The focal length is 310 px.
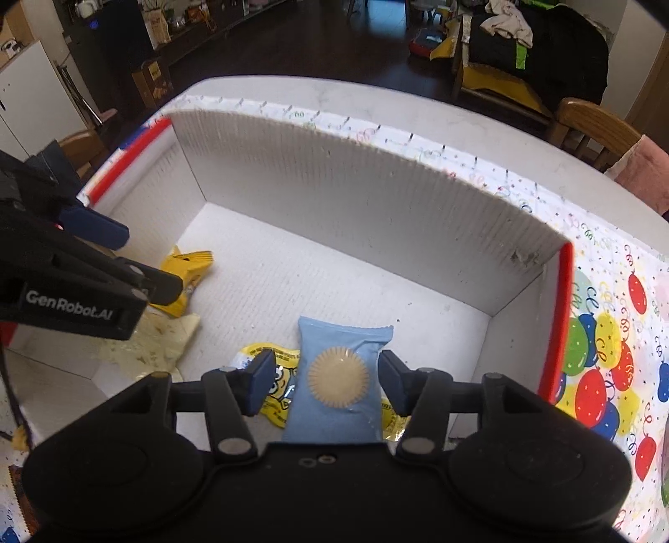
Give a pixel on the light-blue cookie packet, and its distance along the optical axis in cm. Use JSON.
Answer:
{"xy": [339, 376], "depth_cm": 17.8}

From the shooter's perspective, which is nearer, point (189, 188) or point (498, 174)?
point (189, 188)

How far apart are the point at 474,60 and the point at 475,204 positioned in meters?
1.678

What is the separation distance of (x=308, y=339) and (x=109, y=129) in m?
2.288

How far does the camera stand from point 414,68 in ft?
5.678

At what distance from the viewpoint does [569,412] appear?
0.180 meters

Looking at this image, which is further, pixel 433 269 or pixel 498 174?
pixel 498 174

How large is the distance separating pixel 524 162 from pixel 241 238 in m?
0.328

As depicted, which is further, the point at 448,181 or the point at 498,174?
the point at 498,174

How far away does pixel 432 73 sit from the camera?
169.3 centimetres

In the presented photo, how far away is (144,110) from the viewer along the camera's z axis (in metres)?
1.653

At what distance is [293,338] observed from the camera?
0.219 meters

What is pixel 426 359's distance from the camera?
20.9cm

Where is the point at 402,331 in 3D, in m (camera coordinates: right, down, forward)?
(0.053, 0.034, 0.219)

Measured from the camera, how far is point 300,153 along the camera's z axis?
17.9 centimetres

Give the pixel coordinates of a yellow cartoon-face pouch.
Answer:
(277,386)

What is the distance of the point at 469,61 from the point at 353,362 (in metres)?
1.776

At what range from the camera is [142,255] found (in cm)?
22.5

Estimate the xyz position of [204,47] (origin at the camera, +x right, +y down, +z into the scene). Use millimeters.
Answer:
(-1135, -2164, 2060)
